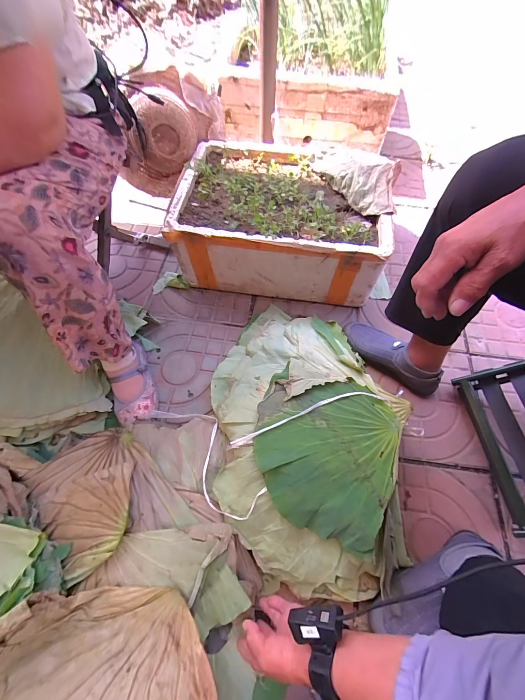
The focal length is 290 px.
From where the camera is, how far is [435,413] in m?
0.706

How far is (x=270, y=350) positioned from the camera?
2.297 ft

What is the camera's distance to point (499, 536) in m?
0.583

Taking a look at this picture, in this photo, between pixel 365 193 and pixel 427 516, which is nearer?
pixel 427 516

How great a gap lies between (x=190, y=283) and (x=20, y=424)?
1.735 ft

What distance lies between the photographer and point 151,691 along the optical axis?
0.382 m

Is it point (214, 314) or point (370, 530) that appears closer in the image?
point (370, 530)

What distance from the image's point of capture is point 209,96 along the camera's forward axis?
2.632ft

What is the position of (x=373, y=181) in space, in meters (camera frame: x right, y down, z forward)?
(0.293, -0.440, 0.741)

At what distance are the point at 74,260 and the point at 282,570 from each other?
0.634m

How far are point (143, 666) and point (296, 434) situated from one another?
38.7cm

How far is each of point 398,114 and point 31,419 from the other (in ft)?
5.626

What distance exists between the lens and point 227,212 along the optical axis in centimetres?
75.3

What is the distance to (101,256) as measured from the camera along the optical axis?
0.814 meters

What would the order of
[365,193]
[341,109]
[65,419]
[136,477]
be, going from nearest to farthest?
1. [136,477]
2. [65,419]
3. [365,193]
4. [341,109]

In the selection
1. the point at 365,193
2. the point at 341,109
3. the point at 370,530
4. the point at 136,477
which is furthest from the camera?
the point at 341,109

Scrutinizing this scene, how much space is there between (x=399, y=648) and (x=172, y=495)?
40.5 centimetres

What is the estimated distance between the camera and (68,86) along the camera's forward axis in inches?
20.61

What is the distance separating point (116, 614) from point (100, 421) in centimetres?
37.9

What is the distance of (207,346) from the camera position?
816 millimetres

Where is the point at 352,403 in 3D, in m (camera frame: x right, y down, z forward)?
(0.180, 0.105, 0.562)

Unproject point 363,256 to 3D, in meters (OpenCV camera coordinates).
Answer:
(0.240, -0.219, 0.669)
